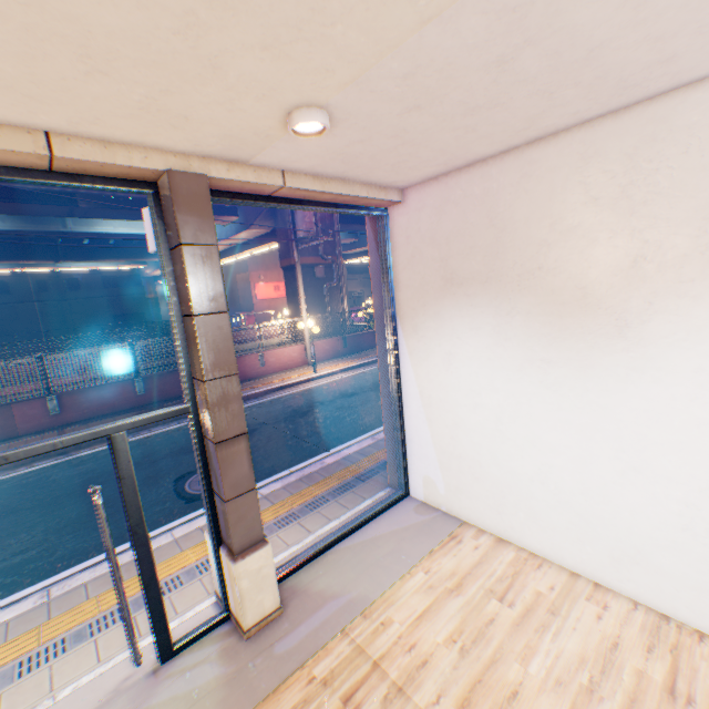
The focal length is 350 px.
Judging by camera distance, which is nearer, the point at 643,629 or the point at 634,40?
the point at 634,40

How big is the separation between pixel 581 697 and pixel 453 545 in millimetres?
1773

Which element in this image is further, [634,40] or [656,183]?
[656,183]

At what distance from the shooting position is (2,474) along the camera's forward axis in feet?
27.1

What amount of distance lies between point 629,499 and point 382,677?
271 cm

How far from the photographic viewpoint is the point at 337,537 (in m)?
4.59

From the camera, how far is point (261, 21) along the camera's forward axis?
1.57 metres

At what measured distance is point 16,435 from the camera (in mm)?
10117

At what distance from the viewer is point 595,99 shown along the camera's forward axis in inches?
103

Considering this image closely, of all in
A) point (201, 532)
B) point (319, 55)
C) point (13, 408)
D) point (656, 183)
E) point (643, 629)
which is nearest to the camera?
point (319, 55)

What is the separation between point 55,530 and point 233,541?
4.75 metres

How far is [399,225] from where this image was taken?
15.4 feet

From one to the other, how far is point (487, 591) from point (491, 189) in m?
4.19

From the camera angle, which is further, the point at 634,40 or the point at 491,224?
the point at 491,224

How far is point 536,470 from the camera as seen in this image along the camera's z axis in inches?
154

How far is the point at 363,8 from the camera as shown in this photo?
1557 mm

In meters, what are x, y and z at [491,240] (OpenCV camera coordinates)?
(1.47, -1.22, 3.82)

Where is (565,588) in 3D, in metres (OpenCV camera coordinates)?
(2.16, 2.40, 3.63)

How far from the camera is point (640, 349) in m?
3.03

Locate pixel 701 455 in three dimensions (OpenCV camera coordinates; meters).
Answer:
(2.80, 0.82, 2.86)

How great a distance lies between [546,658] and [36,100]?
5.33 meters

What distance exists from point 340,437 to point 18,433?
9436 mm

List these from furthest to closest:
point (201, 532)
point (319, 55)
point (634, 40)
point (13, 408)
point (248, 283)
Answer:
point (248, 283), point (13, 408), point (201, 532), point (634, 40), point (319, 55)
